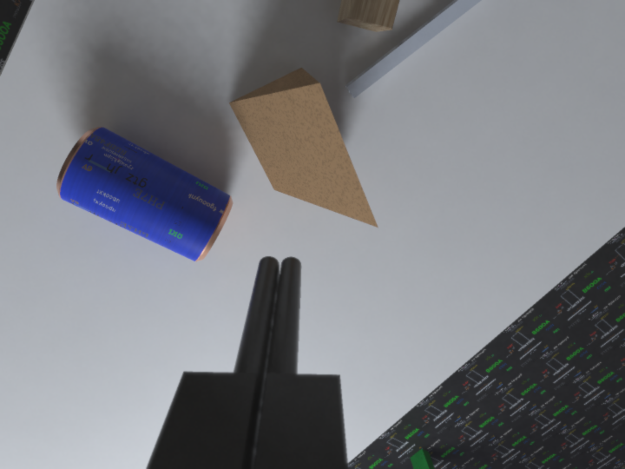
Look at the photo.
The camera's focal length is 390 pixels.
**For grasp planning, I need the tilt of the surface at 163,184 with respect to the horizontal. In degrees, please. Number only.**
50

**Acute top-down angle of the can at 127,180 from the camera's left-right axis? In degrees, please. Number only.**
33

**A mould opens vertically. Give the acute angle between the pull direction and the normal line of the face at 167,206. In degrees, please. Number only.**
25

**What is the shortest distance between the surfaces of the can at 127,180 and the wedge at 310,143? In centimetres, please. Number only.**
3.9

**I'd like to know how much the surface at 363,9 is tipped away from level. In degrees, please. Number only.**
0

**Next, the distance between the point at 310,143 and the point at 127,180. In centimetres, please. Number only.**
14.8

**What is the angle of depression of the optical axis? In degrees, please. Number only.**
64

